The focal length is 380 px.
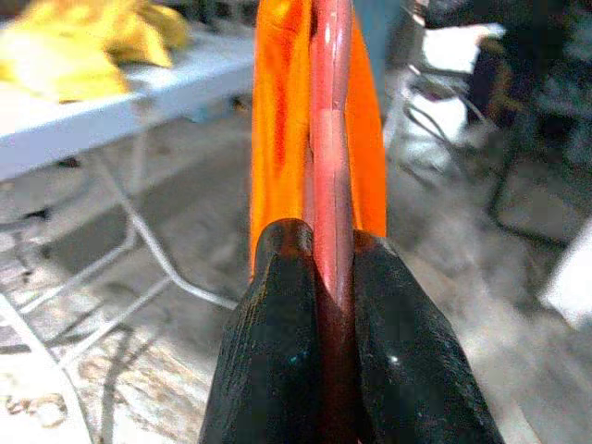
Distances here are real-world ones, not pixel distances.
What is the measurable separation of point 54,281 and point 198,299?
0.457 m

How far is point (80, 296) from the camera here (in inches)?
42.68

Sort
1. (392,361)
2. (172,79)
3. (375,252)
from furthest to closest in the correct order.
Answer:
(172,79) > (375,252) > (392,361)

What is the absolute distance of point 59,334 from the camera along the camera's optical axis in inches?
38.51

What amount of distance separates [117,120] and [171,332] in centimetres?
71.4

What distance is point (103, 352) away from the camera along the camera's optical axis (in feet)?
3.092

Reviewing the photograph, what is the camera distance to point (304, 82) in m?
0.117

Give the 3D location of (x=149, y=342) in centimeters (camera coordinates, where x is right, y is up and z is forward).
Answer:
(-39.0, -32.0, 96.9)

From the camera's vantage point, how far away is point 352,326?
0.229 ft

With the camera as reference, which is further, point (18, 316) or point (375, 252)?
point (18, 316)

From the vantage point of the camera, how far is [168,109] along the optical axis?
0.489m

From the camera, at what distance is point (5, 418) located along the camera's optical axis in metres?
0.815

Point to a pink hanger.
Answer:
(330, 139)

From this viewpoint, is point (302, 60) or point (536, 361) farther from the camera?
point (536, 361)

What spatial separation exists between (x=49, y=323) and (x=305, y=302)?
46.91 inches

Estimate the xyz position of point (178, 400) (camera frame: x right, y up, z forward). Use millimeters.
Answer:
(-275, -414, 850)

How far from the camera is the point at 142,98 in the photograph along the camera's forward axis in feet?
1.497

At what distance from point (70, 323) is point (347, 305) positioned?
1.159 metres
